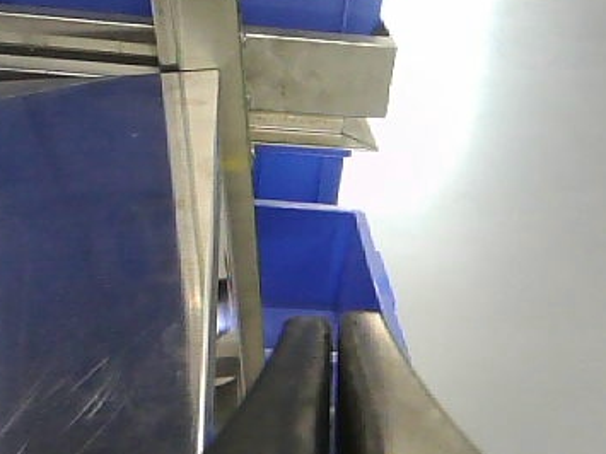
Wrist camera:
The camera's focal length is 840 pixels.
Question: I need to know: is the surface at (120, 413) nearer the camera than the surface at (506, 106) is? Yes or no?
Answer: Yes.

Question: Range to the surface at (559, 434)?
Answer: Approx. 1.37 m.

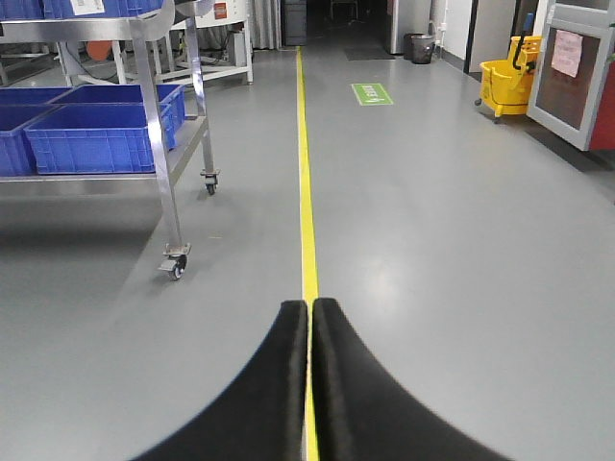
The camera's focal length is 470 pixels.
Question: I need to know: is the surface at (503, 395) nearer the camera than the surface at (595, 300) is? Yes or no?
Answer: Yes.

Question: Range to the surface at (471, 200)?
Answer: Approx. 2.29 m.

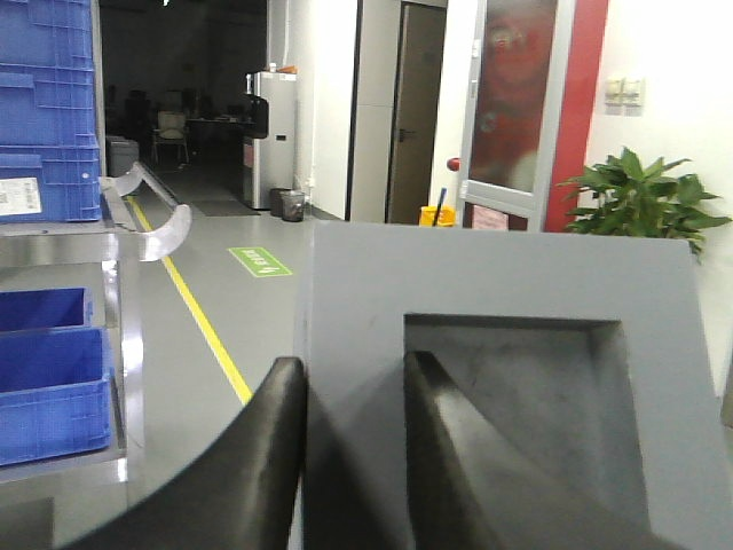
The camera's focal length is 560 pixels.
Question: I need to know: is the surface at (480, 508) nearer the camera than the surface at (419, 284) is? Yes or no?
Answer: Yes.

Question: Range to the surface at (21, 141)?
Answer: Approx. 1.14 m.

